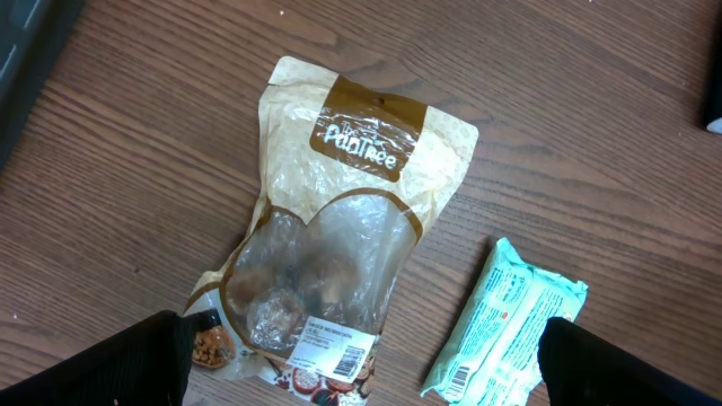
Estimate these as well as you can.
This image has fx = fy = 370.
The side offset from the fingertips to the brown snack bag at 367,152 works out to 4 mm to the right.
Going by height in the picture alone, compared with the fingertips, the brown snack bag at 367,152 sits higher.
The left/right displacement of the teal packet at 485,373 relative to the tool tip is 90 mm to the right.
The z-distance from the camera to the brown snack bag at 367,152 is 253 mm.
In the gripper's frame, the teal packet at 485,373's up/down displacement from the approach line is 155 mm down.
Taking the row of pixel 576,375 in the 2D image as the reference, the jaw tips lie above it.
